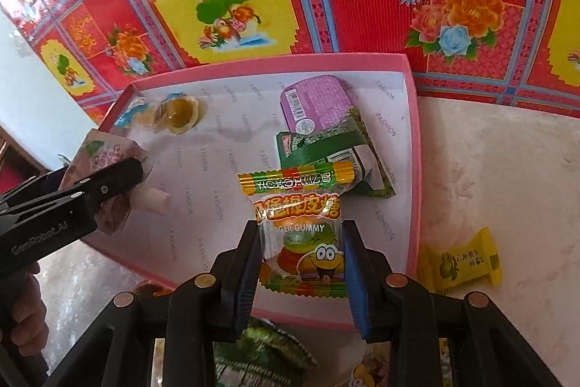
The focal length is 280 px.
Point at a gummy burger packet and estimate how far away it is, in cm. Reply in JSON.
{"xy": [298, 215], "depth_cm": 11.4}
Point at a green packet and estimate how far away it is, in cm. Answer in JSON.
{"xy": [341, 142], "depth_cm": 14.2}
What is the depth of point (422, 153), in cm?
16.8
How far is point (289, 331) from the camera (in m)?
0.12
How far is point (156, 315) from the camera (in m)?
0.06
